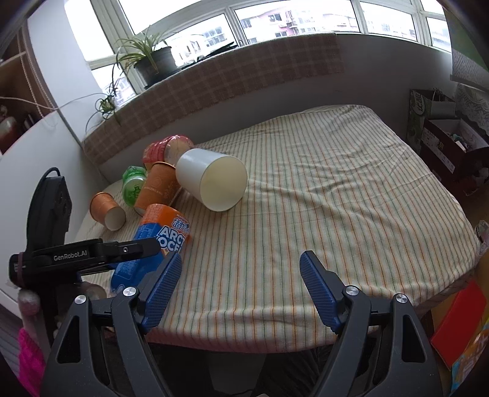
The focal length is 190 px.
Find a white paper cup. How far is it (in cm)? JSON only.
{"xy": [216, 178], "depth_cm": 22.0}
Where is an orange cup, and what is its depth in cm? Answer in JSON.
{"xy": [106, 211], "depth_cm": 29.2}
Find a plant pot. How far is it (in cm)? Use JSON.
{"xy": [163, 58], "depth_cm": 43.6}
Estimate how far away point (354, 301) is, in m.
0.061
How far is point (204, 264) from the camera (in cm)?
20.7
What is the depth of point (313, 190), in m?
0.221
